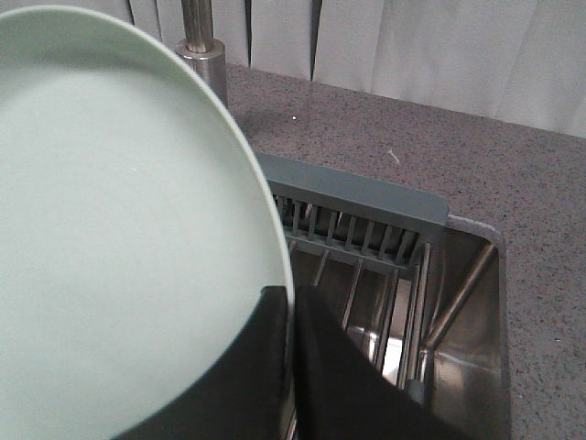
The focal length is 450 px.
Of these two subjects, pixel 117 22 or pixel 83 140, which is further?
pixel 83 140

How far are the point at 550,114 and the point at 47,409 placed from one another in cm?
52.6

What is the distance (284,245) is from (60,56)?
0.366 ft

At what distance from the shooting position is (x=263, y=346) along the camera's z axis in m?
0.09

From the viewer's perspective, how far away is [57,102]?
0.17m

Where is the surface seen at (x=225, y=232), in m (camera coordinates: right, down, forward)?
(-0.021, 0.009, 0.147)

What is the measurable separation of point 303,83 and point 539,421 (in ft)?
1.37

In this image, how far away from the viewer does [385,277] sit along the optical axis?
399mm

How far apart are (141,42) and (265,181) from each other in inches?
2.36

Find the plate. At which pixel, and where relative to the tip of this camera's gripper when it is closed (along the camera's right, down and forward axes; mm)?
[119, 229], offset (-61, -21, 41)

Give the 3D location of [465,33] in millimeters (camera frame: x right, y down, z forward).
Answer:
(177, -173, 468)

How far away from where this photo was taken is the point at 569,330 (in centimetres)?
32.5

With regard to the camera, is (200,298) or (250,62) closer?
(200,298)

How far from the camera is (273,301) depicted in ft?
0.35

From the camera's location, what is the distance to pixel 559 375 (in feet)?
0.98

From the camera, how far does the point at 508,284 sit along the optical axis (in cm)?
35.3

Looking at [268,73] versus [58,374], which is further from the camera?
[268,73]

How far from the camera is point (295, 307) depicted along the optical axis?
105 millimetres
